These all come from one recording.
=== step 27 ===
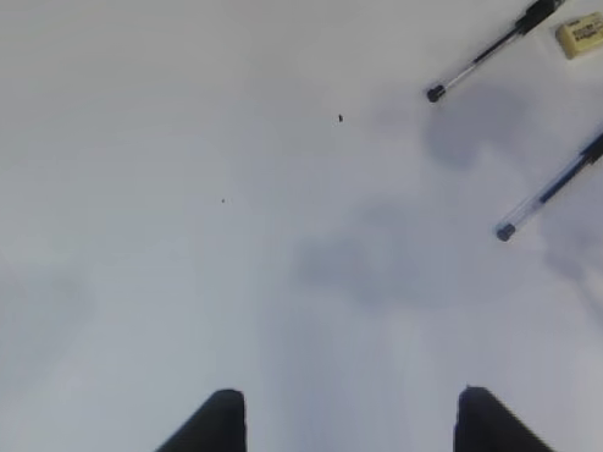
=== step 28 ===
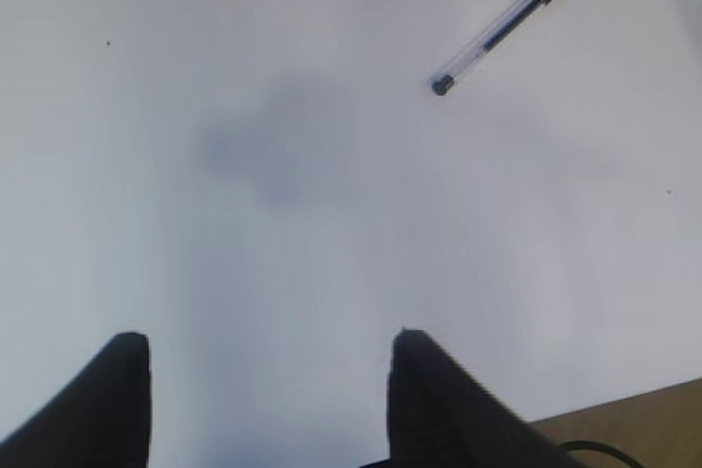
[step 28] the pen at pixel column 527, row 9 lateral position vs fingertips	Right by 5.7 in.
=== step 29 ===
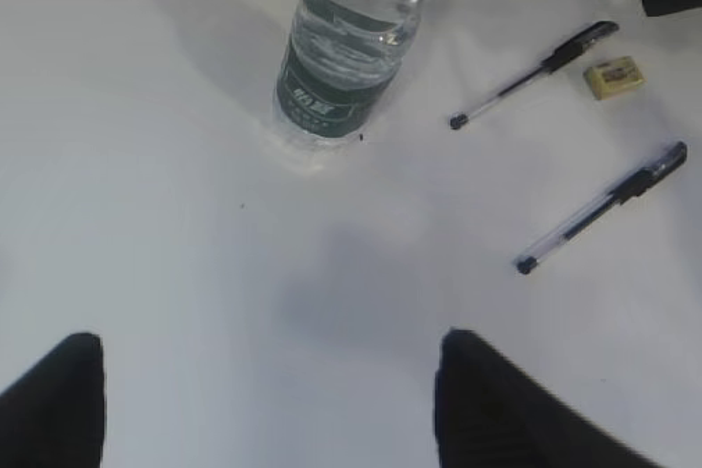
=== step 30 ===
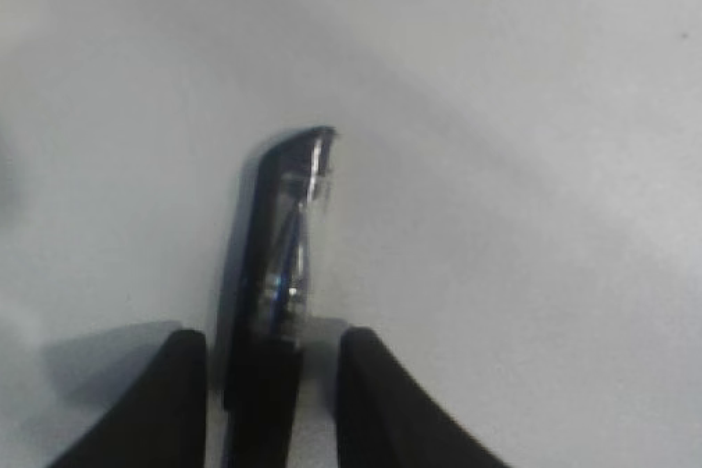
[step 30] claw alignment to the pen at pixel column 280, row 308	Right by 0.0 in; up by 0.5 in.
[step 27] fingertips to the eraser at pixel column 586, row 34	15.0 in.
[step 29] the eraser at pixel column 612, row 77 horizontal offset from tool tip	Right by 9.0 in.
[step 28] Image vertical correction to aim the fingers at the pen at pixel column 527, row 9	Up.
